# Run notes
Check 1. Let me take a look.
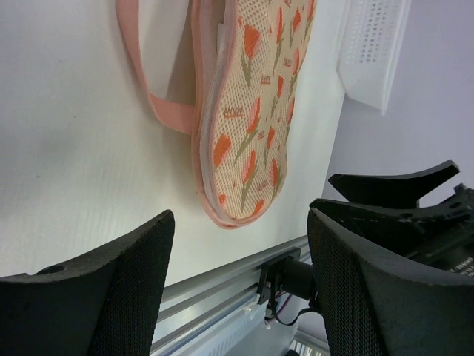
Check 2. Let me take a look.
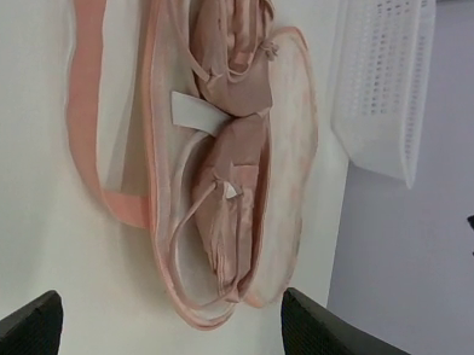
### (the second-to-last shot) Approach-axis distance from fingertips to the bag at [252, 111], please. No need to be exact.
10 cm

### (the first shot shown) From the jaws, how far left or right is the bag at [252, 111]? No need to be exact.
Right by 1 cm

